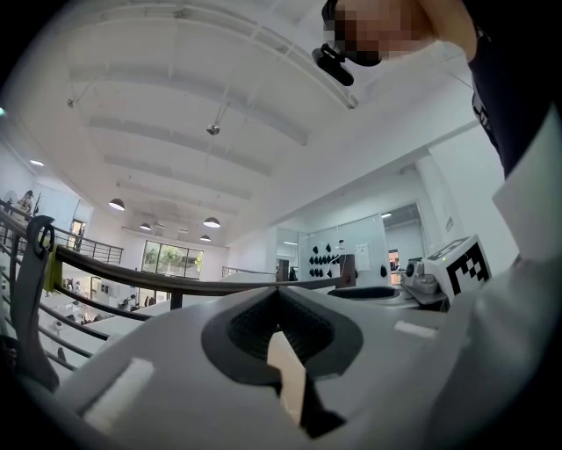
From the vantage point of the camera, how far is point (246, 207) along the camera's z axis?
5121 mm

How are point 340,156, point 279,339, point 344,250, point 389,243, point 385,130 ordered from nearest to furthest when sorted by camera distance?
point 279,339, point 385,130, point 340,156, point 344,250, point 389,243

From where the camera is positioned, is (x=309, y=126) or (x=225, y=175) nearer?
(x=309, y=126)

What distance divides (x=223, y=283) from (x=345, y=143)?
2.35 meters

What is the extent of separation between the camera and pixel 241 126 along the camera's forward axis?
2.40 metres

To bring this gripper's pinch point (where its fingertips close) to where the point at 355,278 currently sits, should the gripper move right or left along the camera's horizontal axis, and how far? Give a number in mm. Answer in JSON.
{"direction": "right", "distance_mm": 947}

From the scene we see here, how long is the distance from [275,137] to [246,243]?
12.498 ft

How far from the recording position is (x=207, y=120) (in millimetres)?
2214

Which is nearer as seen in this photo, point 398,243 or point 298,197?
point 298,197

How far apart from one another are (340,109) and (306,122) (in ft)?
2.35

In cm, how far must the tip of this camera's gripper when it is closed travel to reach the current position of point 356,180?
190.8

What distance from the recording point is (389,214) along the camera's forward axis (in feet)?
14.80

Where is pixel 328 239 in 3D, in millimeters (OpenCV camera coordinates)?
(1633, 542, 4136)

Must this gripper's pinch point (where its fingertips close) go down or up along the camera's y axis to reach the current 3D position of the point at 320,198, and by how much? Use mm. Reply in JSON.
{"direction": "up", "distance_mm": 457}

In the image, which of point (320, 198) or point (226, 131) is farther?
point (226, 131)

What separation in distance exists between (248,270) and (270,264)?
120.5 centimetres

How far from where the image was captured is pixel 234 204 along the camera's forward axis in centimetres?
540.2

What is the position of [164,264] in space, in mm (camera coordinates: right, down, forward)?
(-5909, 2144, 5466)

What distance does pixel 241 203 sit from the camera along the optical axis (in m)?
5.34

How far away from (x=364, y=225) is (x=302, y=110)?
3.12 m

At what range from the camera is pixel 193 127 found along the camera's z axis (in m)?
2.30

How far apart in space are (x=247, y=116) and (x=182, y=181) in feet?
10.53

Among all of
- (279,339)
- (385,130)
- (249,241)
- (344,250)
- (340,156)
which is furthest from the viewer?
(249,241)

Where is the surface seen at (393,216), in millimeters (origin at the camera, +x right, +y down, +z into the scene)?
(4964, -269, 4659)

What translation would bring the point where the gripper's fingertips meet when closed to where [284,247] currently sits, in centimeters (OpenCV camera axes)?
(17.7, 78.4, 434.7)

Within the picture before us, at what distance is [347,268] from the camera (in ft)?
4.82

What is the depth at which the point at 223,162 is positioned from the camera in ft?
11.13
